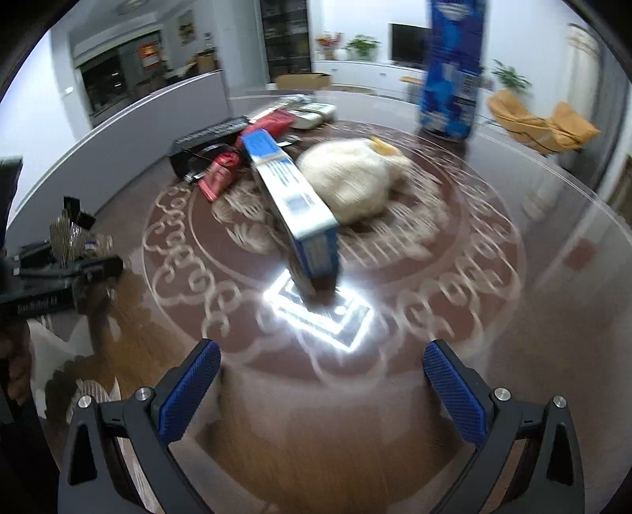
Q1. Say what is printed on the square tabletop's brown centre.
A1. The tabletop is round; pale swirling patterns

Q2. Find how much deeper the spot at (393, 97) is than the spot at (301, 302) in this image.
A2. About 194.7 centimeters further away.

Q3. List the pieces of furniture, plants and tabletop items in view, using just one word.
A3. table, box, plush, pouch, cabinet, plant, chair, gripper

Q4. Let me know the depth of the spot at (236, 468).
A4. Estimated at 8.0 centimeters.

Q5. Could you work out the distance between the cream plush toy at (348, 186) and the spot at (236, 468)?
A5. The distance is about 16.7 centimeters.

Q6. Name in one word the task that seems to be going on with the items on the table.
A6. Sorting

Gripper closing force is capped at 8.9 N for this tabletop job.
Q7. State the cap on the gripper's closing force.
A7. 8.9 N

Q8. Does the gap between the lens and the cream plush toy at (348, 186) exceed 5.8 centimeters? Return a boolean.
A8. true

